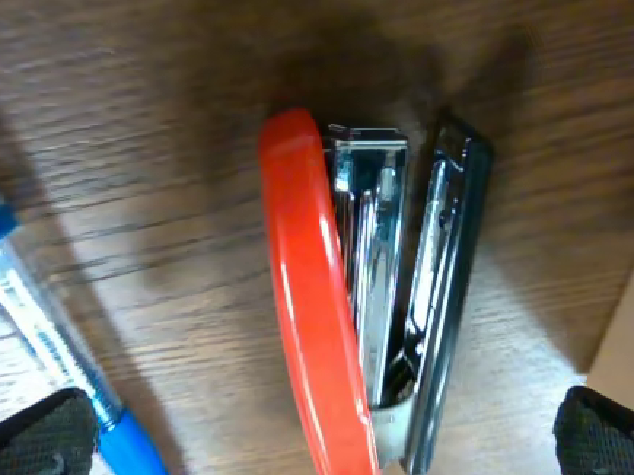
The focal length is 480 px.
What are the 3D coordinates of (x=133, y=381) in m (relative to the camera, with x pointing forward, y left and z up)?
(0.128, 0.049, -0.039)

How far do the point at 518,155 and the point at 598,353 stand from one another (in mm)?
71

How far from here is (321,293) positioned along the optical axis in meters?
0.091

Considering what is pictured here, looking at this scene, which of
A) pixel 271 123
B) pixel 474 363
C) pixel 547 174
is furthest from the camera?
pixel 474 363

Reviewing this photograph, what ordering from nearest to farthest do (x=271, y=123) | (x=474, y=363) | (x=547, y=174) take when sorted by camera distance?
(x=271, y=123)
(x=547, y=174)
(x=474, y=363)

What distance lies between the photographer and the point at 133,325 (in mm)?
118

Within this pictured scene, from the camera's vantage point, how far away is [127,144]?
9.5cm

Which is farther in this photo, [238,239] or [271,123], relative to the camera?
[238,239]

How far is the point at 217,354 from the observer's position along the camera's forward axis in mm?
126

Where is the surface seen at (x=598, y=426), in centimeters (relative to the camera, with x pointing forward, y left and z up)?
(8.0, -4.9, -3.3)

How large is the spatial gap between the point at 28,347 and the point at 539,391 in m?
0.140

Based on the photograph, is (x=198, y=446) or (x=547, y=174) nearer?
(x=547, y=174)

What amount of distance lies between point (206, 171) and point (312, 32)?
0.034 metres

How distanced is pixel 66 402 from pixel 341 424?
0.193 ft

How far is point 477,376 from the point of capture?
5.43 inches

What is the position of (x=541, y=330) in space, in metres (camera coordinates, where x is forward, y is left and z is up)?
(0.130, -0.063, -0.026)

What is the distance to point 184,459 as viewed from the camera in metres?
0.147

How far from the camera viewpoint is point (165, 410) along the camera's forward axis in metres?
0.135

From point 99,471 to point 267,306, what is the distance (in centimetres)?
8.4

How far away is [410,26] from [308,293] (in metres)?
0.053

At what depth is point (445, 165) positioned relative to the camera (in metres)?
0.092

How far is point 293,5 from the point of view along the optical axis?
8.3cm
